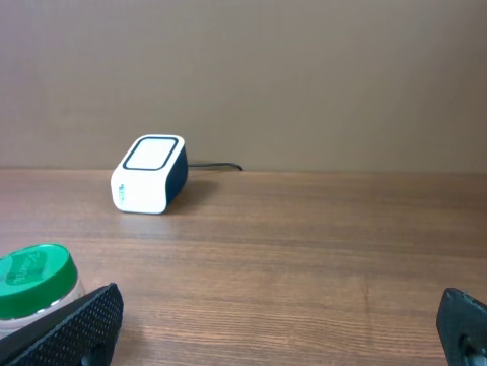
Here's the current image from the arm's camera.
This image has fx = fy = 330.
**How far must the end effector move forward until its tips are level with the jar located at (29,284) (mm)? Just the number.**
122

**Before grasping the jar located at (29,284), should you move the gripper right? Write 1 for yes and 0 for no.**
0

